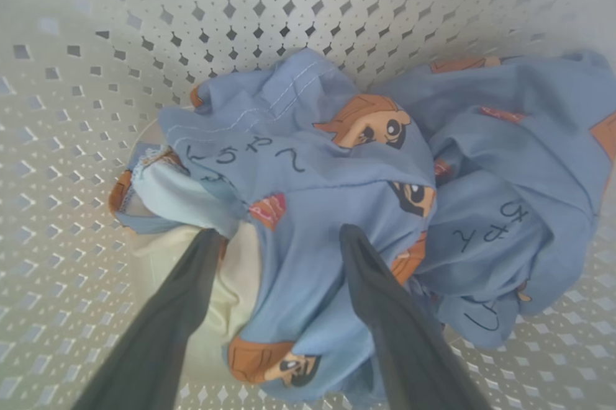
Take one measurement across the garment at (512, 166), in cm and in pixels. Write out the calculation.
True span ≈ 14.0 cm
Edges: (493, 61), (539, 311)
Span in pixels = √((539 − 493)² + (311 − 61)²) = 254 px
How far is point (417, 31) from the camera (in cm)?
15.5
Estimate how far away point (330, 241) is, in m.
0.116
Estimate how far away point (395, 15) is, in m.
0.143
